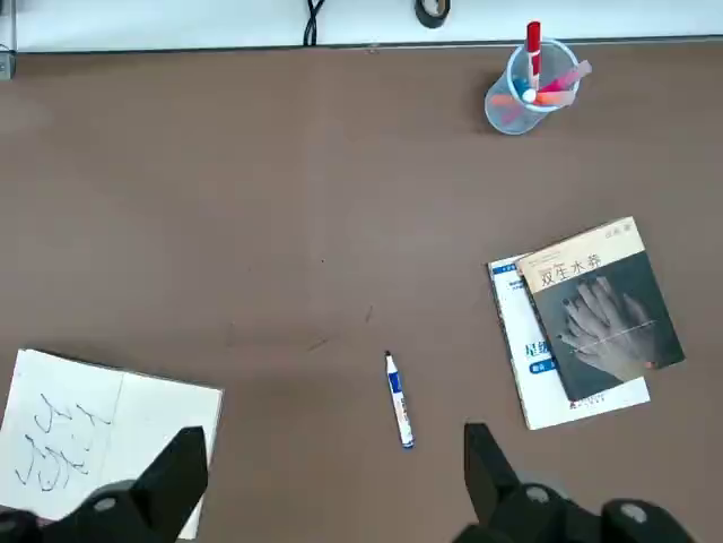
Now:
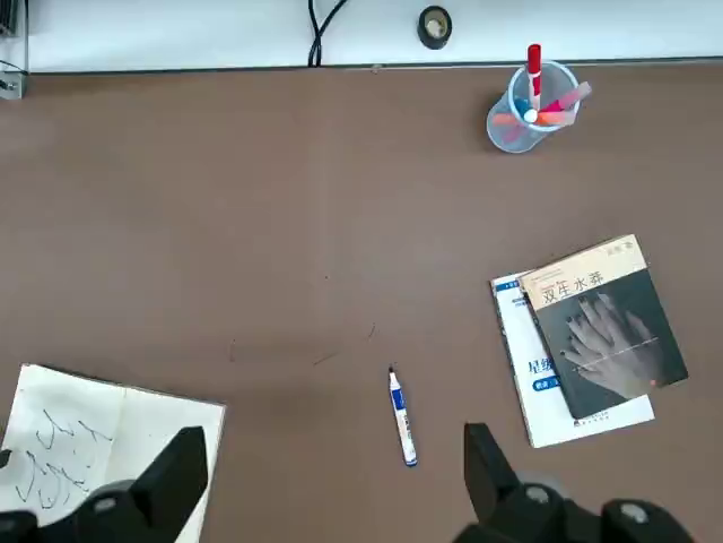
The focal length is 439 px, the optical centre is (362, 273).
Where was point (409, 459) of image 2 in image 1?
[406, 441]
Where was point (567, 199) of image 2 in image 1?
[566, 181]
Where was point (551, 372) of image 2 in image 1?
[548, 355]
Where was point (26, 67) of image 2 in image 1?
[14, 46]
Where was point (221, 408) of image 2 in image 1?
[218, 394]
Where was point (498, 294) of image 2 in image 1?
[495, 277]
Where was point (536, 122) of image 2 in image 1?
[534, 102]
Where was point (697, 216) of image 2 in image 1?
[696, 198]
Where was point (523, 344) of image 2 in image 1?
[520, 327]
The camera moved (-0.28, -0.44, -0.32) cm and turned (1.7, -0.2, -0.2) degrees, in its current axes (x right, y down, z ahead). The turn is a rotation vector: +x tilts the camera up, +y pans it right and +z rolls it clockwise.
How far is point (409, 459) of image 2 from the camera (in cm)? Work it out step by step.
In image 1: (406, 441)
Lens distortion: small
Without the rotation = (406, 441) rotated by (-1.7, 0.2, 0.2) degrees = (407, 456)
Disparity in y = 456 - 459 = -3 px, too small to triangulate
Depth ≈ 59.6 cm
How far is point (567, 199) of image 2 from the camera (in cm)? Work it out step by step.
In image 1: (566, 181)
Lens distortion: small
Without the rotation = (566, 181) rotated by (-1.7, 0.2, 0.2) degrees = (567, 195)
Disparity in y = 195 - 199 = -4 px, too small to triangulate
Depth ≈ 62.4 cm
